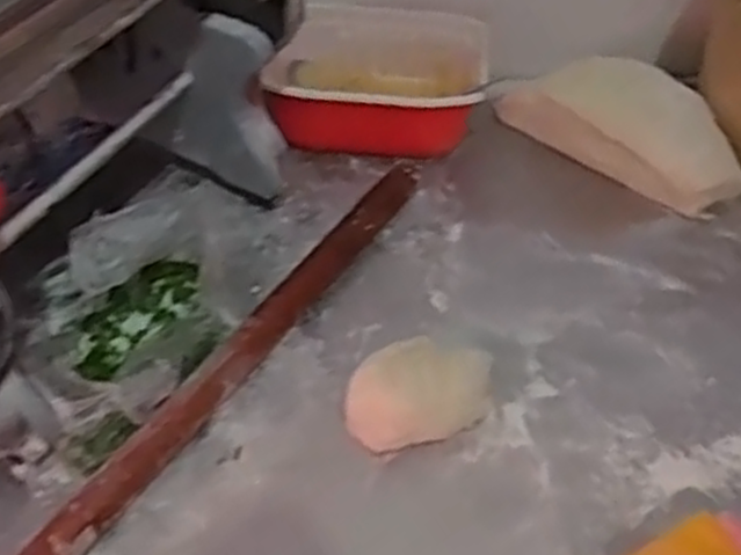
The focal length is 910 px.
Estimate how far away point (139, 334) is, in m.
0.631
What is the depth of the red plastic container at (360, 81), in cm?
81.6
